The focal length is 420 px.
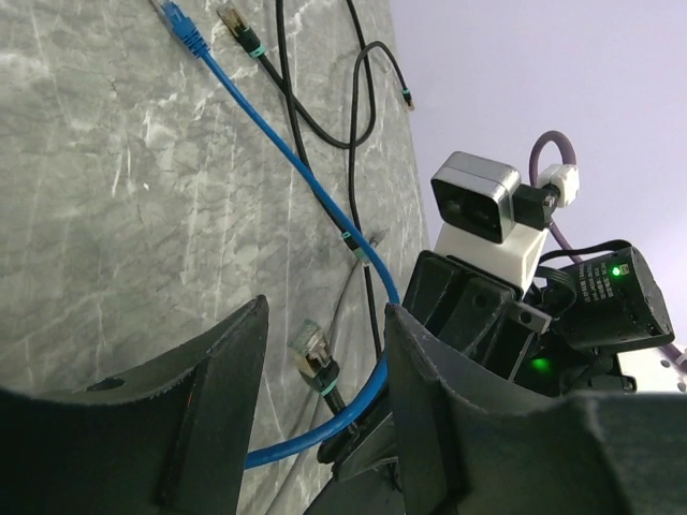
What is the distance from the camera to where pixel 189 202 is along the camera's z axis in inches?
10.36

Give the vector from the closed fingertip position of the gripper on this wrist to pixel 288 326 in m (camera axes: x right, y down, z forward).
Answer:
(-0.037, 0.036, 0.190)

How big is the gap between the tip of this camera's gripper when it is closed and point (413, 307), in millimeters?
96

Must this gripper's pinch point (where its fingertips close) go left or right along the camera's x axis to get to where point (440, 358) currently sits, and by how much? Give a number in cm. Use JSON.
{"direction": "right", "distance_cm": 2.8}

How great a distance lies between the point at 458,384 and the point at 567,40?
0.761 m

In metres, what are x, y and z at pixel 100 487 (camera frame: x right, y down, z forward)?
(-0.032, 0.030, 0.054)

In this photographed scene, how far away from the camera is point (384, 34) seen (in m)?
0.690

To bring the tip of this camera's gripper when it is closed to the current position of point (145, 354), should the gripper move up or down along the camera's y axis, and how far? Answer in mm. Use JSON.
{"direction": "down", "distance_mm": 32}

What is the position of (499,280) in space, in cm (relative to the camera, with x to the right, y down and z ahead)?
(8.6, 1.1, 22.9)

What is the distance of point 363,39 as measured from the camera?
581 mm

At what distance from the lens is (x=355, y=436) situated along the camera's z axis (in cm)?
20.2

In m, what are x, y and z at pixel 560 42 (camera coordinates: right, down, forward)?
(0.347, -0.346, 0.659)

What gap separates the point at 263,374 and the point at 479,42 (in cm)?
67.7

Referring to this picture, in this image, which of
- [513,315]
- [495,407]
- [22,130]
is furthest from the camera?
[513,315]

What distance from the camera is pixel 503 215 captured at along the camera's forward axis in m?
0.210

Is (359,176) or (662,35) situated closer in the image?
(359,176)

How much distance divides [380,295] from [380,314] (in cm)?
2.4

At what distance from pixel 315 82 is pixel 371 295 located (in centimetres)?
23.8

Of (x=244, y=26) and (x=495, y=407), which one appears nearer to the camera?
(x=495, y=407)

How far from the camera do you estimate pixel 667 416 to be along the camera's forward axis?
3.2cm

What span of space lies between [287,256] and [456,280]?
163 millimetres

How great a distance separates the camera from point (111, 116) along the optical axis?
8.71 inches

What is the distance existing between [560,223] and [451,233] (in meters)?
0.537

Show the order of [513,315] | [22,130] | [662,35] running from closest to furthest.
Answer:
1. [22,130]
2. [513,315]
3. [662,35]

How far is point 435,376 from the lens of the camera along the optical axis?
82 mm

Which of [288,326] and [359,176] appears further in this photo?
[359,176]

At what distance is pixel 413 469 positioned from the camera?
90 mm
